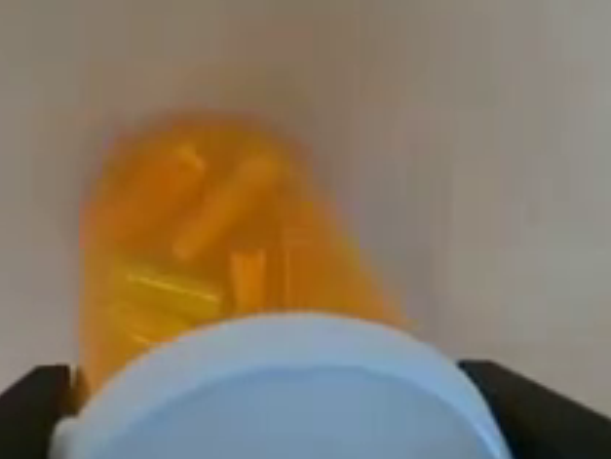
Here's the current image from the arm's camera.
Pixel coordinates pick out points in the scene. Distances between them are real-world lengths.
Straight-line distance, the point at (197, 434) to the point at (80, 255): 76 mm.
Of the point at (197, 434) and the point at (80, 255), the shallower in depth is the point at (197, 434).
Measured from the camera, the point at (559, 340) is 173 mm away.
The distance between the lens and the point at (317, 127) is 143 mm.
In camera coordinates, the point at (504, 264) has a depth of 162 mm.
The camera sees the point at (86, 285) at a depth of 144 mm.
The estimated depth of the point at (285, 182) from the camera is 146 mm.
